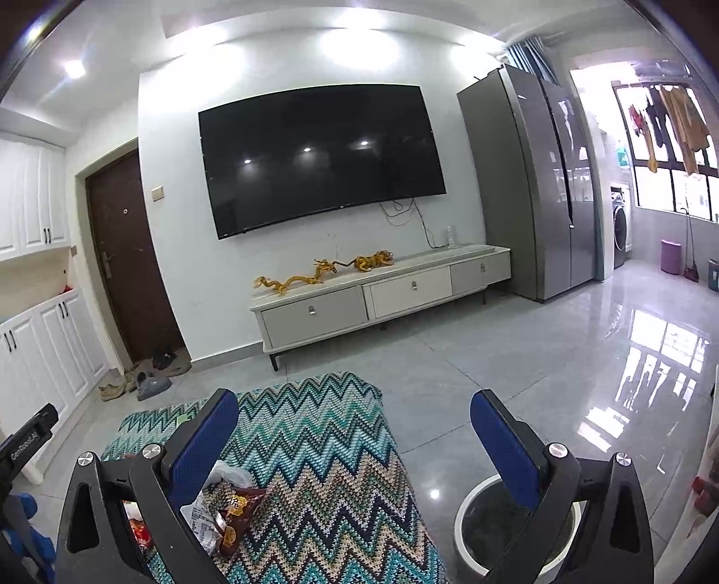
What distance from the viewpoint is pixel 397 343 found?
5.344 ft

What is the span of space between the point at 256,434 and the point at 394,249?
5.478 feet

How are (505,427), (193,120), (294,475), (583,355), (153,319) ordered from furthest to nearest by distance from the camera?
(153,319) > (193,120) > (583,355) > (294,475) > (505,427)

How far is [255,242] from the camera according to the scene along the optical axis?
63.20 inches

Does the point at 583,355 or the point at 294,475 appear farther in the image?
the point at 583,355

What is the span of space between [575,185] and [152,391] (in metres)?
3.480

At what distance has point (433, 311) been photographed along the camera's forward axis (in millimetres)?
1942

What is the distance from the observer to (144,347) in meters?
2.095

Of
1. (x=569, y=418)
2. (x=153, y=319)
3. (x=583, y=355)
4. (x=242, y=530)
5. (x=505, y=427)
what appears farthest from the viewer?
(x=153, y=319)

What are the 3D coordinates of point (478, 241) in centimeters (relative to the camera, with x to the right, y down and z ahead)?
(101.5, -59.2, 205.7)

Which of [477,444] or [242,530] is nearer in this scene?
[242,530]

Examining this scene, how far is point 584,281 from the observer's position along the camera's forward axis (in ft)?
5.769

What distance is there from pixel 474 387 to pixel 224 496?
1073 mm

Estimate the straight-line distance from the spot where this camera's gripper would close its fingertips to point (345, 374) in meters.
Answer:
0.409

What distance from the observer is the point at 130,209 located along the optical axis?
1.736 m

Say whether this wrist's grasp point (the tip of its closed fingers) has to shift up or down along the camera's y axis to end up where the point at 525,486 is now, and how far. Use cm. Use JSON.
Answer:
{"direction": "down", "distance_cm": 2.0}

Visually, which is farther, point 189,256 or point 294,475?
point 189,256

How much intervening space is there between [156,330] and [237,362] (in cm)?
109.7

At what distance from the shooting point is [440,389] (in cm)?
114.8

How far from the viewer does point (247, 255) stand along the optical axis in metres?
1.615

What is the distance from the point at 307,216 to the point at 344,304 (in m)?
0.613

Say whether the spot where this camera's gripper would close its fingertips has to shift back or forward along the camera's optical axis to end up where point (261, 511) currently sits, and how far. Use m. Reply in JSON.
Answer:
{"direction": "forward", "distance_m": 0.133}

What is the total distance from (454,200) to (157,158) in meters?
2.162

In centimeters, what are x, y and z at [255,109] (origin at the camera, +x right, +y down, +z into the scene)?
(-61.9, -126.8, 129.1)

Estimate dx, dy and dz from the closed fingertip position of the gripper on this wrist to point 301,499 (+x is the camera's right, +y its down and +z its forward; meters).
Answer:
(-0.066, 0.190, 0.148)

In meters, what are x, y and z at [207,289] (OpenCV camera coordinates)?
(-0.954, -0.156, 1.604)

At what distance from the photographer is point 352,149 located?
5.069 ft
